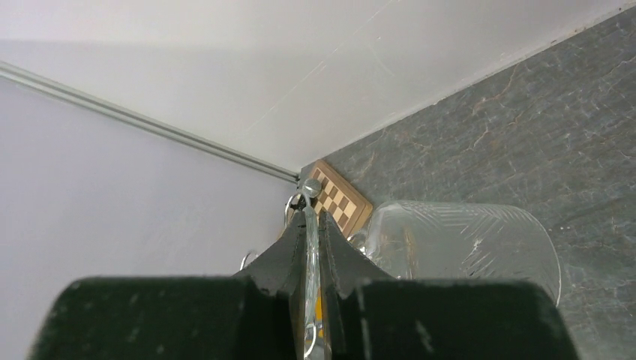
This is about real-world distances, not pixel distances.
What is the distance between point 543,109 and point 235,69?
0.560 m

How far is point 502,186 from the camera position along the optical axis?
0.503 meters

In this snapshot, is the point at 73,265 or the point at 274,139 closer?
the point at 73,265

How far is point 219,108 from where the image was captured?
80.8 cm

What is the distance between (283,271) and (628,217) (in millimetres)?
469

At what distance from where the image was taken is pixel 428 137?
661 millimetres

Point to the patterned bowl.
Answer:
(465, 244)

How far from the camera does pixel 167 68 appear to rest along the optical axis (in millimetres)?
692

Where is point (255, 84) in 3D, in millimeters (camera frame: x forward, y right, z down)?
(708, -134, -212)

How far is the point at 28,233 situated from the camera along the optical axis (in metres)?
0.696

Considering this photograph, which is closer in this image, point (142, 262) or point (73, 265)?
point (73, 265)

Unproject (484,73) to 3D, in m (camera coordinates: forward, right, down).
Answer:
(0.592, 0.310, -0.199)

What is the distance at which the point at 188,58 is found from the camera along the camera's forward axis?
656mm

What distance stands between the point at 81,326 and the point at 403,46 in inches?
24.27

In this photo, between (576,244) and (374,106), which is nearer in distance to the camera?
(576,244)

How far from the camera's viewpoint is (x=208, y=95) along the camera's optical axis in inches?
30.13

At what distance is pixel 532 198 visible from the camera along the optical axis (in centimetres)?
46.1

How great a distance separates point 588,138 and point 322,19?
424 millimetres
